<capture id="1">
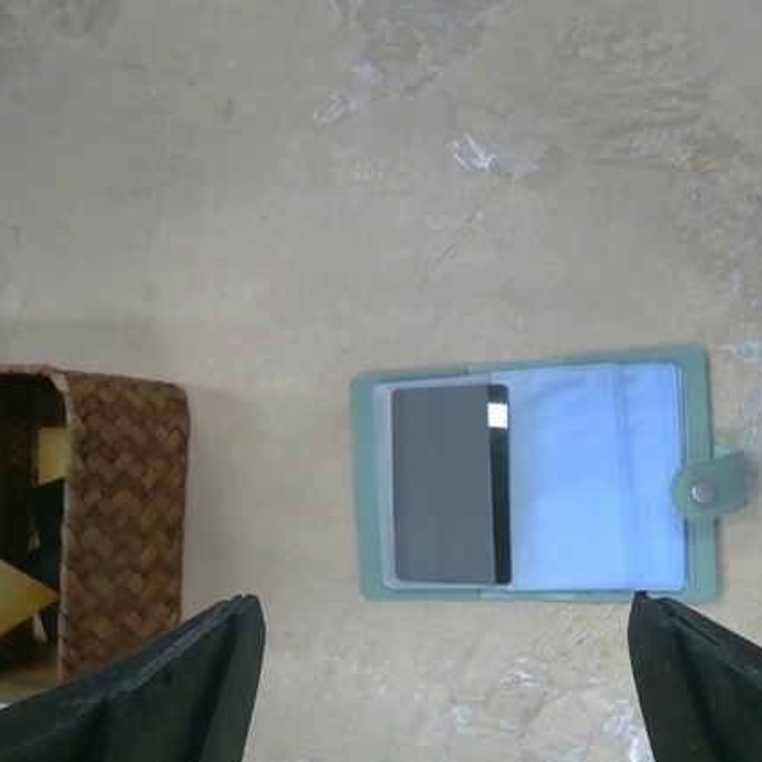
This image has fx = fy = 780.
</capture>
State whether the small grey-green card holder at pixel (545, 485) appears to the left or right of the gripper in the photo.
Right.
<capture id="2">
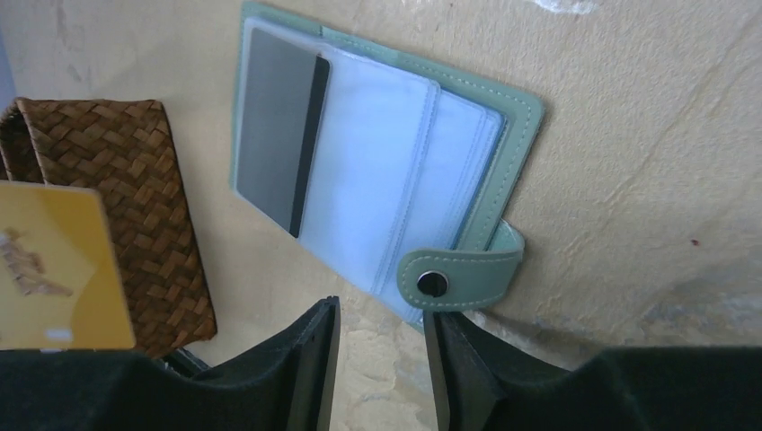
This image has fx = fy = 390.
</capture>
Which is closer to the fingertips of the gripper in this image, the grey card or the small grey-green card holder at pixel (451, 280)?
The small grey-green card holder.
